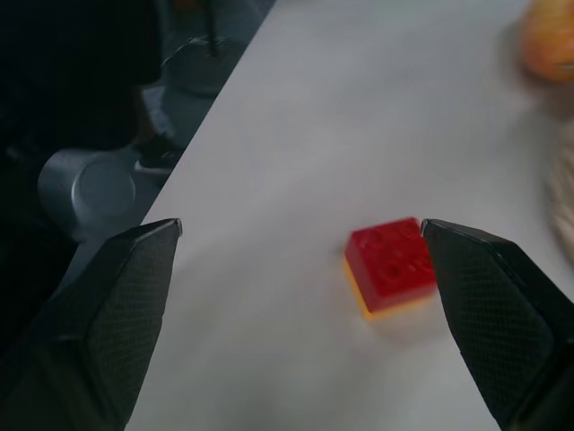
Which one is closer up, the point at <482, 300> or the small red block located at <392, 264>?
=> point at <482, 300>
Is the point at <282, 389> or is the point at <229, 115> the farther one from the camera?
=> point at <229, 115>
I want to know how far the point at <233, 362> is from the camera. [metres] Digits only.
=> 0.128
Could you estimate how much farther the point at <380, 306> is from the camera than the point at <499, 414> (metres)? Digits only.
=> 0.066
